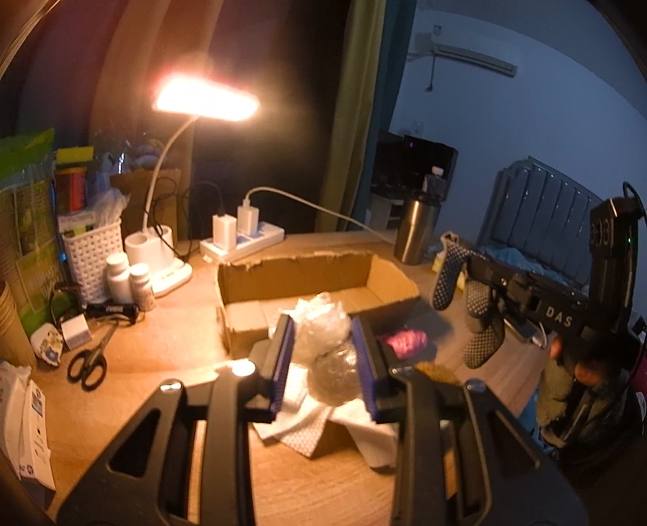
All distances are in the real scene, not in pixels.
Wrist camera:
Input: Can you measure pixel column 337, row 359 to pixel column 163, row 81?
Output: 25.3 centimeters.
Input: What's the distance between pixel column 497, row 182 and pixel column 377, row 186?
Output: 115.3 centimeters.
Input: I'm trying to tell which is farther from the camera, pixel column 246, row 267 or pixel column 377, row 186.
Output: Pixel column 377, row 186.
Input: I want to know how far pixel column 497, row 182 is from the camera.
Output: 162.3 centimeters.
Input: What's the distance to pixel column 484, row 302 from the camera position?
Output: 15.7 centimeters.
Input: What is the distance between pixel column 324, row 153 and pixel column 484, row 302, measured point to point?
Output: 102.6 centimeters.
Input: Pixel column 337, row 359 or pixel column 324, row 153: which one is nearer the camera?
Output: Pixel column 337, row 359.
